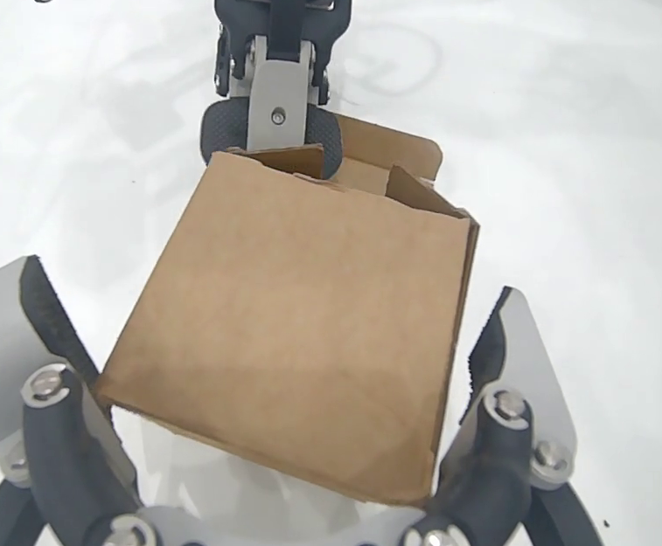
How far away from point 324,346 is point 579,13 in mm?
361

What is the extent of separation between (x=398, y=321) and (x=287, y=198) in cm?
4.7

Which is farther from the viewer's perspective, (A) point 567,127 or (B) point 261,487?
(A) point 567,127

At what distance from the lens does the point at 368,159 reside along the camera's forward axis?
0.738 ft

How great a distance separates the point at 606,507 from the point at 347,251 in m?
0.152

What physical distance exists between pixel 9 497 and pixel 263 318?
63mm

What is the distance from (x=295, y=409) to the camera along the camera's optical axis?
0.307 feet

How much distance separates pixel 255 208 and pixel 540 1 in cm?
33.4

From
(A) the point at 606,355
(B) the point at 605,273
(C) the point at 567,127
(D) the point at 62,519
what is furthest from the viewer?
(C) the point at 567,127

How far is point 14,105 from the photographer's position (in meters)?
0.235

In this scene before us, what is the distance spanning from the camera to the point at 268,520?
0.506ft

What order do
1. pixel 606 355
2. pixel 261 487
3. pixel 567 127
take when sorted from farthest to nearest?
pixel 567 127 > pixel 606 355 > pixel 261 487

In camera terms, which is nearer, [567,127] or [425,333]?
[425,333]

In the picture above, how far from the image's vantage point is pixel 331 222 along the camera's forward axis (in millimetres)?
119

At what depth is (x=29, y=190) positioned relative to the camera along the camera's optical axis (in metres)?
0.209

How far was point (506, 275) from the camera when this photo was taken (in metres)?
0.213

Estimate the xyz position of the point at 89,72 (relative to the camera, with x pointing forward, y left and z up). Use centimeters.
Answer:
(25.2, 15.6, 13.1)

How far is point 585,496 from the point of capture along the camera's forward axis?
0.558ft

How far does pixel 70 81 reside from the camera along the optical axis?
9.74 inches

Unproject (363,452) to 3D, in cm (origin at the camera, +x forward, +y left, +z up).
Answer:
(9.1, -0.7, -3.9)

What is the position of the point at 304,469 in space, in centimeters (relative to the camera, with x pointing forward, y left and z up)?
(8.9, 0.6, -4.2)

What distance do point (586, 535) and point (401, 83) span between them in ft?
0.842

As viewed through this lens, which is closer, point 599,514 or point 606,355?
point 599,514
